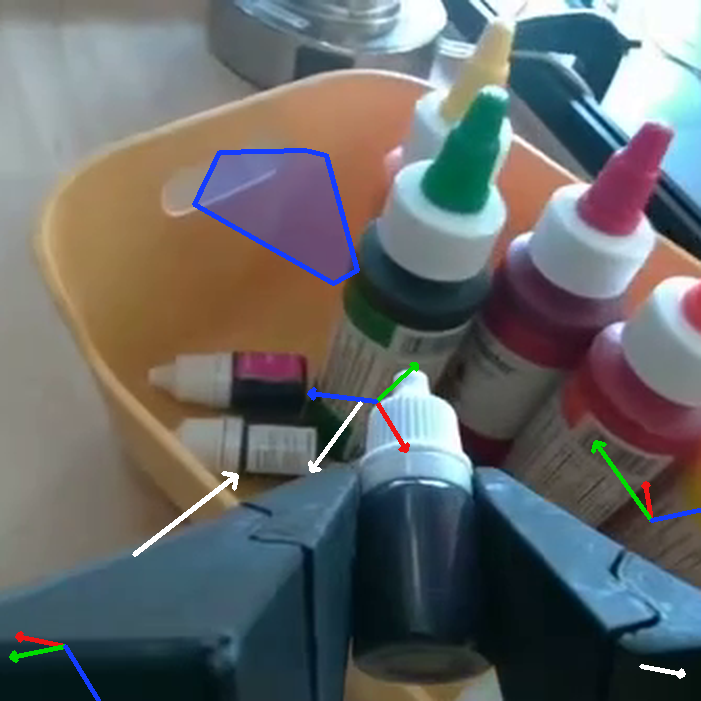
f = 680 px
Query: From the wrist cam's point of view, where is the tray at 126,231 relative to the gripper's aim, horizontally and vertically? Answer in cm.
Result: Left 7.0cm; up 3.0cm
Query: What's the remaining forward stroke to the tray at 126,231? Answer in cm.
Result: 8.3cm
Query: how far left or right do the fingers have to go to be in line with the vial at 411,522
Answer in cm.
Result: Left 0.3cm
